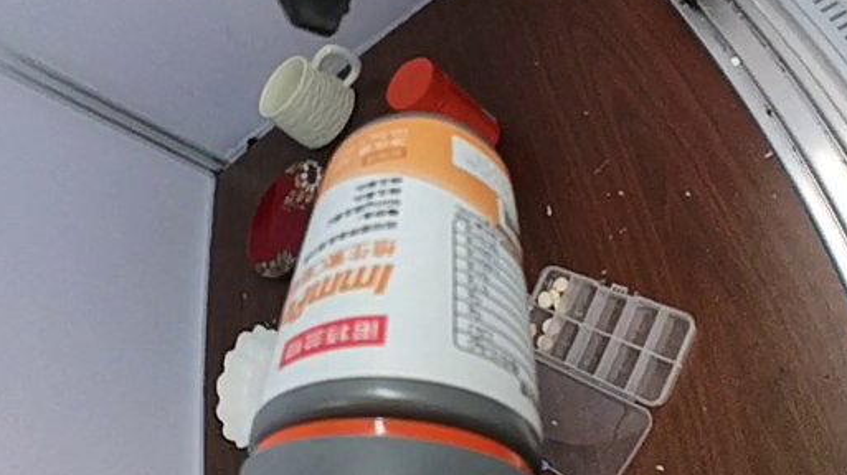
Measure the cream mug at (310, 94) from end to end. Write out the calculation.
True span ~ 12.8 cm
Edges: (286, 132), (342, 48)
Span in the image = sqrt((342 - 286)**2 + (132 - 48)**2) = 101 px
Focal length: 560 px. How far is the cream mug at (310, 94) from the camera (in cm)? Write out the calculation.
Depth = focal length * true span / span in the image = 560 * 12.8 / 101 = 71.0 cm
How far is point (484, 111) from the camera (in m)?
0.50
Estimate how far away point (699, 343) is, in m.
0.32
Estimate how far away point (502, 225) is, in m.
0.12
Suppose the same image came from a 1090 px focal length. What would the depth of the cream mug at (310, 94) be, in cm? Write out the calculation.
Depth = focal length * true span / span in the image = 1090 * 12.8 / 101 = 138.1 cm
